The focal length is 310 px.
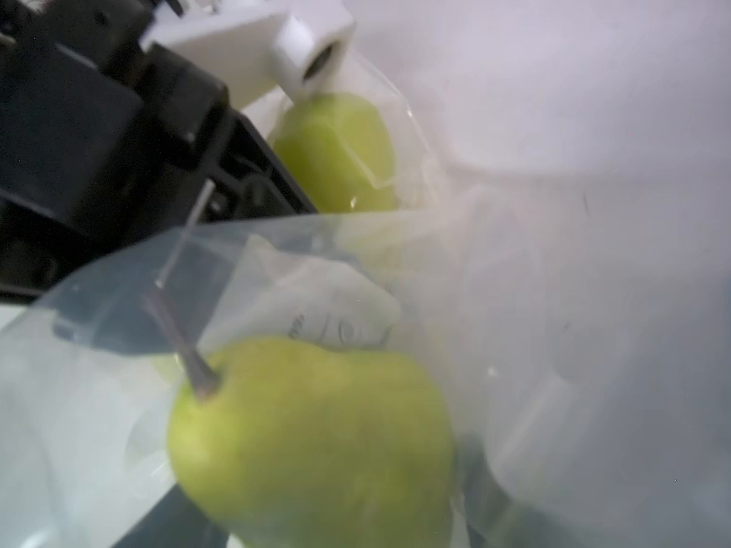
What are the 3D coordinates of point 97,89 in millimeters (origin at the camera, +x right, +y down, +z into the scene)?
(-56, -36, 60)

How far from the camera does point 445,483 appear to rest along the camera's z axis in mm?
80

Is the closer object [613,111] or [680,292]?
[680,292]

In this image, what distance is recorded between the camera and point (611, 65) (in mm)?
150

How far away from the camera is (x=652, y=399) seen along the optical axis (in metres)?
0.11

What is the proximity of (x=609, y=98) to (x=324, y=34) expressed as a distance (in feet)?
0.42

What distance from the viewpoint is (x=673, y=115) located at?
13.2 cm

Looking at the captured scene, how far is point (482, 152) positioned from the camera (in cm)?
16.0

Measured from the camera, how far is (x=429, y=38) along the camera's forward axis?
0.21 metres

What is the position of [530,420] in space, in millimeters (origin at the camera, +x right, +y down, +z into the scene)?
(59, 49, 116)

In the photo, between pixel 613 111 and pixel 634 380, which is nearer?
pixel 634 380

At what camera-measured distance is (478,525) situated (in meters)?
0.08

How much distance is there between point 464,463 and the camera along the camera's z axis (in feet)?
0.29

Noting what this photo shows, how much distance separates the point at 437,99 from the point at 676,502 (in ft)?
0.61

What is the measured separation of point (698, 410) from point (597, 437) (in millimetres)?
28

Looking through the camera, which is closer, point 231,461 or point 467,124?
point 231,461

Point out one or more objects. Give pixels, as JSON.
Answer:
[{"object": "pear", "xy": [310, 436]}]
